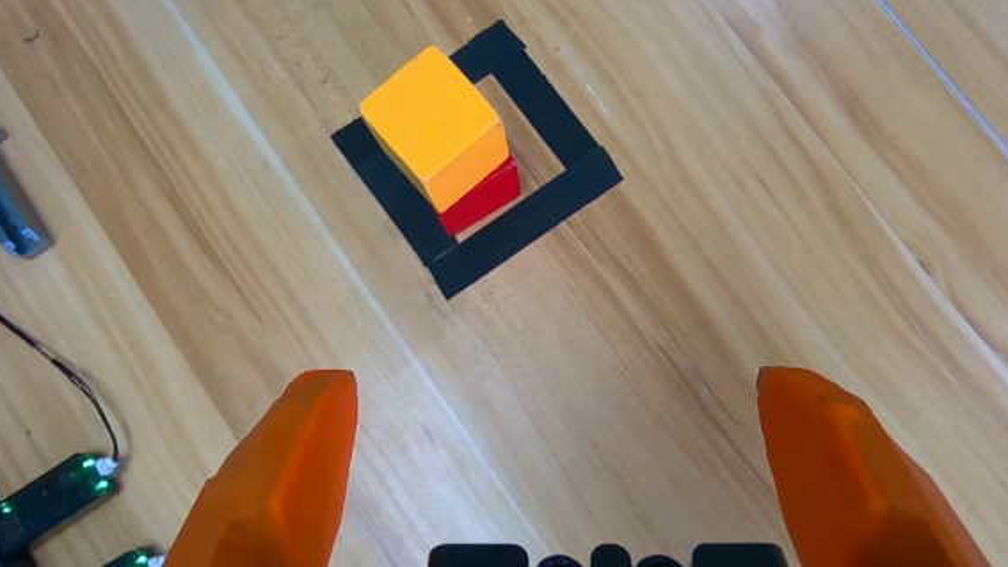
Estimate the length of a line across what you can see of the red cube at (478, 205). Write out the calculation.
Physical span ≈ 4.3 cm
Opposite edges: (447, 231), (519, 172)
Apparent span = sqrt((519 - 447)^2 + (231 - 172)^2) = 93 px
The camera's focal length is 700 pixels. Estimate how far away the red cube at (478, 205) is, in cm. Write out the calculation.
Depth = focal length * physical span / apparent span = 700 * 4.3 / 93 = 32.4 cm
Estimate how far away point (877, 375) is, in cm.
31.9
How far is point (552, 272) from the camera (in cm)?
33.1
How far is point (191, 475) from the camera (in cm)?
32.7
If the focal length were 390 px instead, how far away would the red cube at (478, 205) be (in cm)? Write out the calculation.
Depth = focal length * physical span / apparent span = 390 * 4.3 / 93 = 18.0 cm
